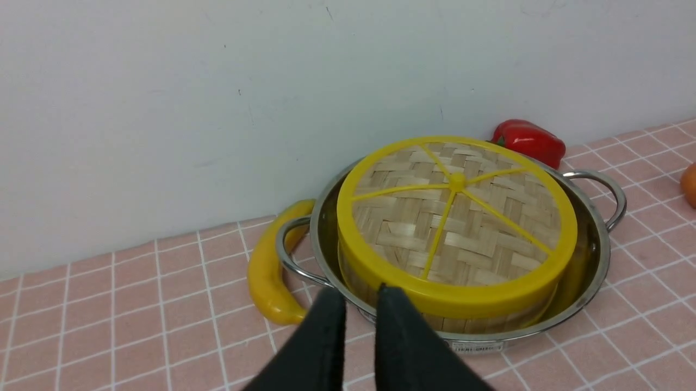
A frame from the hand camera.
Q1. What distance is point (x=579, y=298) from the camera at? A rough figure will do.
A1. 398 mm

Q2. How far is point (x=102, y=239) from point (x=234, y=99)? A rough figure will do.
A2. 220 mm

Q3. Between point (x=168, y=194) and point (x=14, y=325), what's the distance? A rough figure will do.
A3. 190 mm

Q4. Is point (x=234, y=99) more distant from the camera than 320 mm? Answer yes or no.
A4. yes

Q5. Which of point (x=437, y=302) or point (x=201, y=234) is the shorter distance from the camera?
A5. point (x=437, y=302)

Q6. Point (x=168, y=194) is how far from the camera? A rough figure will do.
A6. 528 mm

